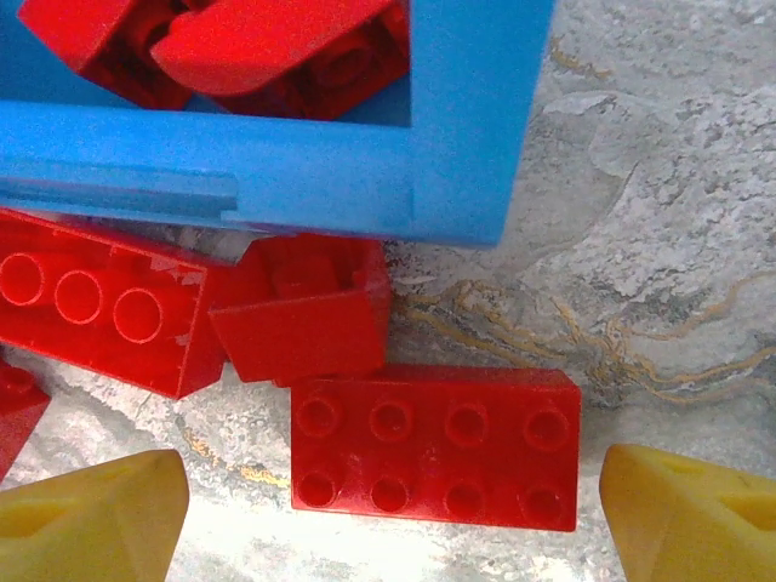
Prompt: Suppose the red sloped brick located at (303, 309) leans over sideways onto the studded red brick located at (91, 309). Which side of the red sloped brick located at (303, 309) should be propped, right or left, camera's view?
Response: Left.

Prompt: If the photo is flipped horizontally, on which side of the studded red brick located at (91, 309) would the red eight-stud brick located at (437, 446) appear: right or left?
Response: Left.

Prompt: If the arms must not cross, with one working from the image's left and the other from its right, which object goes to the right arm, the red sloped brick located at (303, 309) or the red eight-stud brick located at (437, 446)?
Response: The red eight-stud brick.

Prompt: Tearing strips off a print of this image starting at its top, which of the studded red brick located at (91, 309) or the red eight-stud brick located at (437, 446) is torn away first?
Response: The studded red brick.

